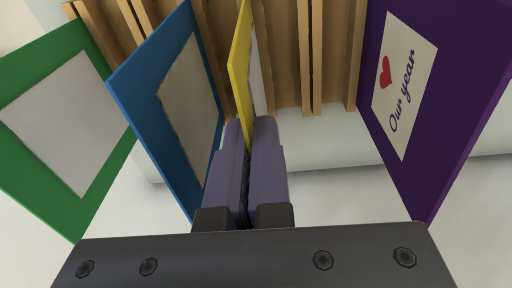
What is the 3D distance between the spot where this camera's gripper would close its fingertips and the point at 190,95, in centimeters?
6.0

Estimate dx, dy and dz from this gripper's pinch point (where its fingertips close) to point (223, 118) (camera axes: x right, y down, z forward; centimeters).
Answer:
(-3.3, -2.6, 11.7)

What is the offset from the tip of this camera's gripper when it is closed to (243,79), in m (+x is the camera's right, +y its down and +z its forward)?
(-0.006, -0.027, -0.029)

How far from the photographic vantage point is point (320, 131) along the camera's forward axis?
0.296 m

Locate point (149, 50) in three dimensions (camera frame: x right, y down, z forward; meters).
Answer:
(-0.049, -0.043, 0.117)

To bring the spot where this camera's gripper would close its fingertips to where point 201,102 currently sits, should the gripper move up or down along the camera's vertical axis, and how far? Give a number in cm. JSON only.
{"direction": "up", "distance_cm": 3.1}

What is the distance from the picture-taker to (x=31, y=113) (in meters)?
0.147

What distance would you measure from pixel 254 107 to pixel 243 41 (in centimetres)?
3.1

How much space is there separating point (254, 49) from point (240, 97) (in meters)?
0.079

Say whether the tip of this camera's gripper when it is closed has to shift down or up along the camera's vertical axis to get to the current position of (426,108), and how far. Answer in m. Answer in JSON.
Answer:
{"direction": "up", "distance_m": 0.018}

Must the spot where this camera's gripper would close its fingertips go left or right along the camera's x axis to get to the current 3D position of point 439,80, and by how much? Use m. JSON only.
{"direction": "right", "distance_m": 0.079}

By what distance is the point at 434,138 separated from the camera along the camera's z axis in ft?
0.384

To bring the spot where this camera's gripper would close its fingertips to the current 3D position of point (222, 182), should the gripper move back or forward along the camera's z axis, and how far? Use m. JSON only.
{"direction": "back", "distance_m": 0.042}

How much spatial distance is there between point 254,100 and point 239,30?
32 mm

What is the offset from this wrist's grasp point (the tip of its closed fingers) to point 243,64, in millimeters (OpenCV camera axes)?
(-6, -35, -24)

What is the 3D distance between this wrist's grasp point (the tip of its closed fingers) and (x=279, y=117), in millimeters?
158

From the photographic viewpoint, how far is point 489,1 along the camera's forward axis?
0.080 meters

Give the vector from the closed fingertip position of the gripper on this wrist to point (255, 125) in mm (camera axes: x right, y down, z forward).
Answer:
(-1, -9, -18)

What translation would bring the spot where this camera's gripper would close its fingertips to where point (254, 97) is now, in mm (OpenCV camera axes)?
(-1, -24, -6)

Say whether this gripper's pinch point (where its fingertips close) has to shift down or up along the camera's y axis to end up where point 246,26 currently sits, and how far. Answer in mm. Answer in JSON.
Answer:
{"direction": "up", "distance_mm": 65}
